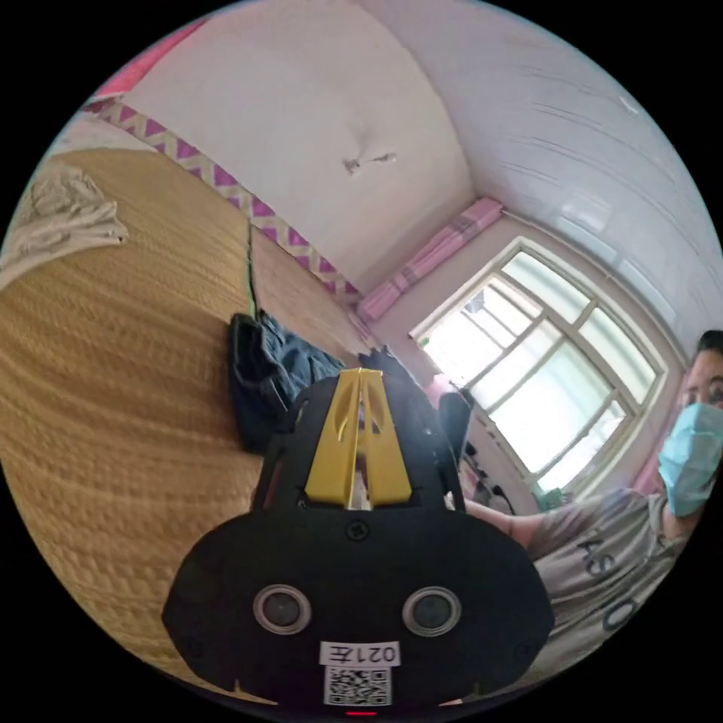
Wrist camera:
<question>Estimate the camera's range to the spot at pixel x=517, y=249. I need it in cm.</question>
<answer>193.1 centimetres.</answer>
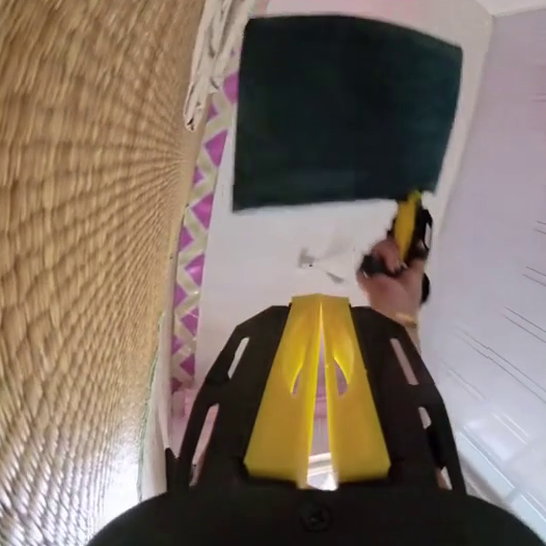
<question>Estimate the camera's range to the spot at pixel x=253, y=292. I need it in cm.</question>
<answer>232.6 centimetres.</answer>
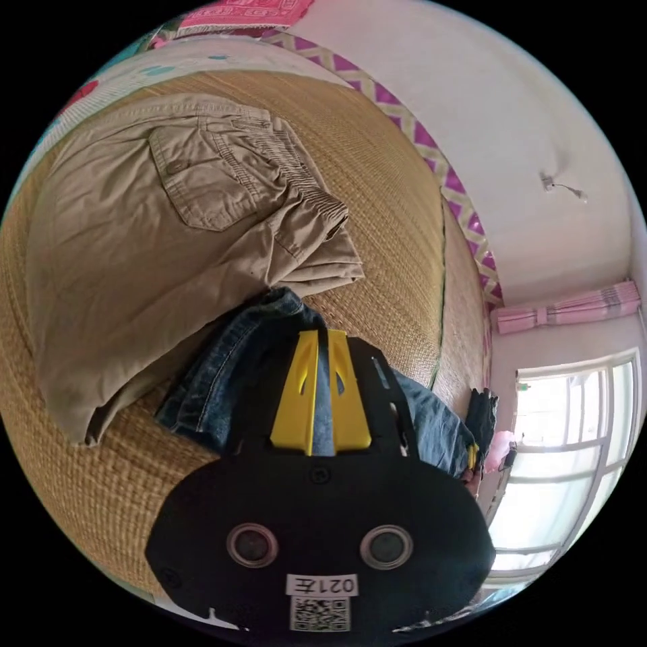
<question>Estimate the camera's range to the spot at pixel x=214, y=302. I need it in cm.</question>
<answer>13.4 centimetres.</answer>
